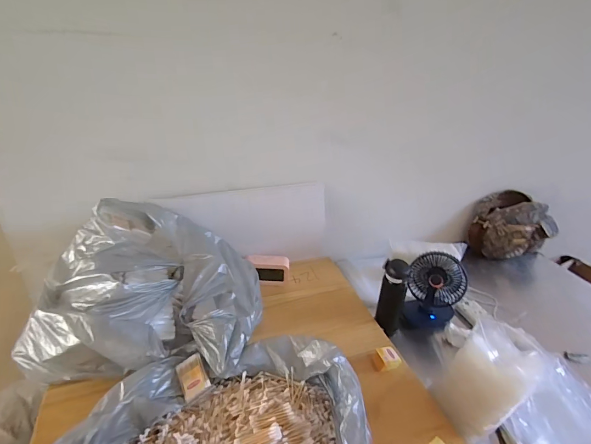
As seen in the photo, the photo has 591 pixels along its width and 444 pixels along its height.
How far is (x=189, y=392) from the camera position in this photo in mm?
656

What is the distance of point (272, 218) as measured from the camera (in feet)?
3.81

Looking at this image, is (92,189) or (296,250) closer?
(92,189)

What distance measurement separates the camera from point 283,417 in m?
0.59

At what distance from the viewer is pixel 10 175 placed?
0.80 meters

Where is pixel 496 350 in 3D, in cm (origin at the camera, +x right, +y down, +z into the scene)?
(36.6, 23.6, 65.8)

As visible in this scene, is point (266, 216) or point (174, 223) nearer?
point (174, 223)

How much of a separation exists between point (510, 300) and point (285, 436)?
3.853 feet

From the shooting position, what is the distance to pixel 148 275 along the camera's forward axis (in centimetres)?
85.2

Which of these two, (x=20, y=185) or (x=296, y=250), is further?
(x=296, y=250)

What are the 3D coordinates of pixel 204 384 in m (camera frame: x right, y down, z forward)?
(-0.172, 0.305, 0.655)

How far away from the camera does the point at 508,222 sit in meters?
1.32

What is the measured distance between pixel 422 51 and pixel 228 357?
5.298 feet

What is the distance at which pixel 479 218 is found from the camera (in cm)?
137.2

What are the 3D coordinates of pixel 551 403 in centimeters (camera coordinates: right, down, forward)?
(56.4, 40.1, 80.2)

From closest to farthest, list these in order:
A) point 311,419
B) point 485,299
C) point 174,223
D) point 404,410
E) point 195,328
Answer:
point 311,419 → point 195,328 → point 404,410 → point 174,223 → point 485,299

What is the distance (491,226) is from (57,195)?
4.631ft

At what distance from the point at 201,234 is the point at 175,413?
40.4 cm

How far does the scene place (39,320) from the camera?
2.196 feet

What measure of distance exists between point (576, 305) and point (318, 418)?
4.007 ft

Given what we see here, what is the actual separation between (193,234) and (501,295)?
46.41 inches

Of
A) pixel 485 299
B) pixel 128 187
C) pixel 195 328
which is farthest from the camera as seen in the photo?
pixel 485 299

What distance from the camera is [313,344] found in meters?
0.70
